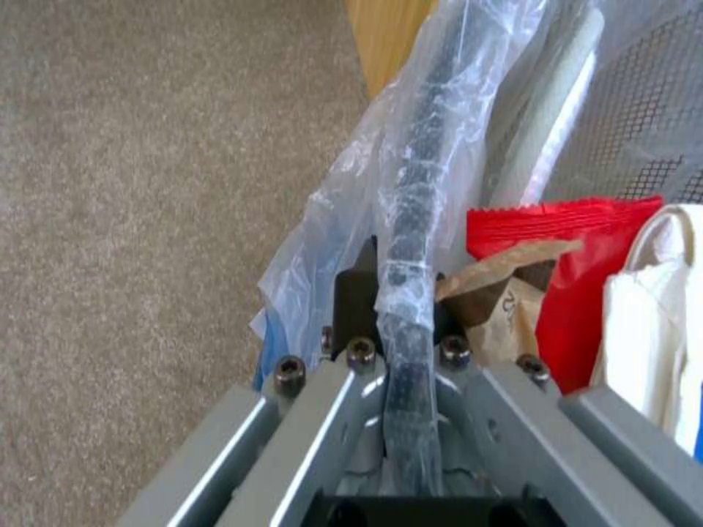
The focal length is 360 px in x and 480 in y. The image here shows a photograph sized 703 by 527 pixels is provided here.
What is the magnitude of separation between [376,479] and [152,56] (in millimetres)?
455

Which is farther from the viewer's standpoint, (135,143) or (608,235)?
(135,143)

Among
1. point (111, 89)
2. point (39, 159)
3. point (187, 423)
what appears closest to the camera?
point (187, 423)

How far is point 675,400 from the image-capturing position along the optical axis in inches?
3.59

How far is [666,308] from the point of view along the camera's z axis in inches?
3.78

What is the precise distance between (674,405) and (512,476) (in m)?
0.049

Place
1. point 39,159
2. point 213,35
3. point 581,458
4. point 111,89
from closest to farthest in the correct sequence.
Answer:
point 581,458
point 39,159
point 111,89
point 213,35

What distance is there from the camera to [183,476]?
2.65 inches

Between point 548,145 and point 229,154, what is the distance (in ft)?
1.120

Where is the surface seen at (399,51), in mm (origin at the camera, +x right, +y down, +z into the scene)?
(48, -161, 360)

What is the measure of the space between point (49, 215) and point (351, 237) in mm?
352

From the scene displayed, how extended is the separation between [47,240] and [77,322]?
0.235 feet

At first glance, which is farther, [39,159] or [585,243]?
[39,159]

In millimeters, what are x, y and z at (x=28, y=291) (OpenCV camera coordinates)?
(-294, 18, 324)

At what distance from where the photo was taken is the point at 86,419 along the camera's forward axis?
30.3 cm

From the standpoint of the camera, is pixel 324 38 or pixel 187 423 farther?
pixel 324 38

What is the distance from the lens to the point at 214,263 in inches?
14.13

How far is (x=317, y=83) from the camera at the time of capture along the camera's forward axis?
0.443 metres

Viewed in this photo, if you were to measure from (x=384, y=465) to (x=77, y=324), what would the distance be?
0.338 metres

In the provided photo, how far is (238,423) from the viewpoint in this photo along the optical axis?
0.078 meters

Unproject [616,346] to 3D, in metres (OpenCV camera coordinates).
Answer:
(0.074, 0.017, 0.100)

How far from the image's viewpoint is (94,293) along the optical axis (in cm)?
33.2

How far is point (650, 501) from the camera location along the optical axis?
6.4cm
